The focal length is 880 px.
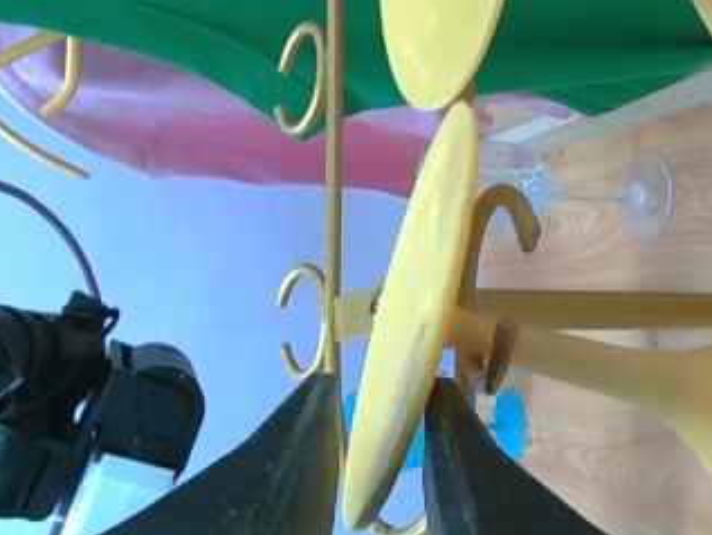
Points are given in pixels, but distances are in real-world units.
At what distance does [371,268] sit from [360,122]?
0.465m

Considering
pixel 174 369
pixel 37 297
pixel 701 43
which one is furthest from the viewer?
pixel 37 297

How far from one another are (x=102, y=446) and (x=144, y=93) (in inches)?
8.56

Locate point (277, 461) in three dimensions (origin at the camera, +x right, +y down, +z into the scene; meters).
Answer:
(-0.009, 0.023, 0.105)

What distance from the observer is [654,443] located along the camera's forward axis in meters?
0.645

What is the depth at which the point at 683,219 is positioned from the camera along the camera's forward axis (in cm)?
61.8

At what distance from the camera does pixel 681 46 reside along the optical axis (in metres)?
0.468

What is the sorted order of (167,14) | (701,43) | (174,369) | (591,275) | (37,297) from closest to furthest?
(167,14), (701,43), (174,369), (591,275), (37,297)

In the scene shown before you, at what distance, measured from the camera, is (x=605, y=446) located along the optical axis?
711 mm

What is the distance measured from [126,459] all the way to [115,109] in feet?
0.710

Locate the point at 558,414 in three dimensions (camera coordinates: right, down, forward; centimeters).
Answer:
(18.6, 13.5, 78.8)

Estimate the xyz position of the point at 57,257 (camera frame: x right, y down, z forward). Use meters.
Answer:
(-0.302, -0.010, 0.909)

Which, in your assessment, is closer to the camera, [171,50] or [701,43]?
[171,50]

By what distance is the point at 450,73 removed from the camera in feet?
0.508

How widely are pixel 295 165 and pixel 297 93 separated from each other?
0.335 ft

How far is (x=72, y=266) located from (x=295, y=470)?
2.809ft

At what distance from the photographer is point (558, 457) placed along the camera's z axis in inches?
30.96

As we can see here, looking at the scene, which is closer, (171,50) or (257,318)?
(171,50)

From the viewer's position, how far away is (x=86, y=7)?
0.404m

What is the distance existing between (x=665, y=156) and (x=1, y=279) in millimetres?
644

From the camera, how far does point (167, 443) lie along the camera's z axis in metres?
0.563

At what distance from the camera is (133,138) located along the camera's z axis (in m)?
0.515

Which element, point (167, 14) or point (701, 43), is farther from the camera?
point (701, 43)
